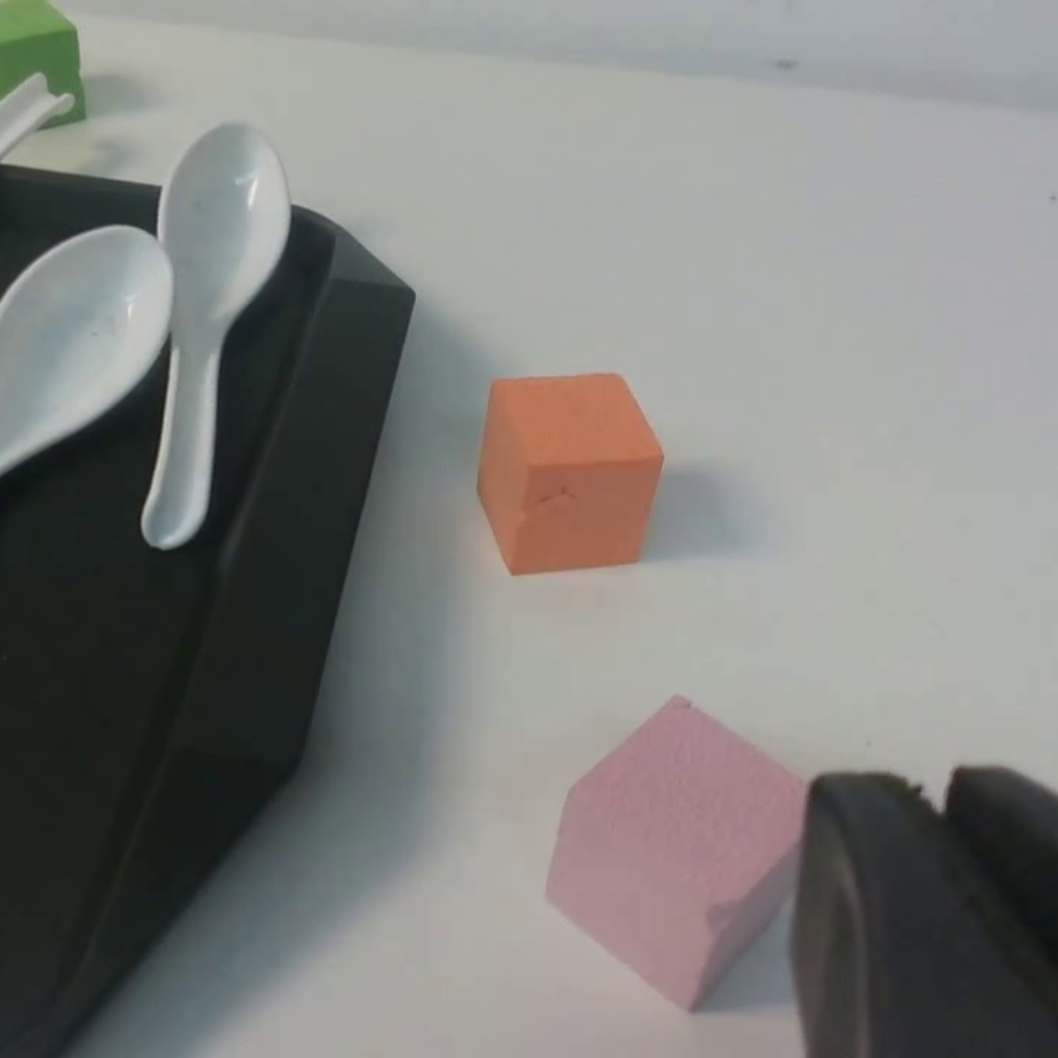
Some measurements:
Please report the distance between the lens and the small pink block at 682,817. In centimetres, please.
21.7 centimetres
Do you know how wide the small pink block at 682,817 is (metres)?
0.039 metres
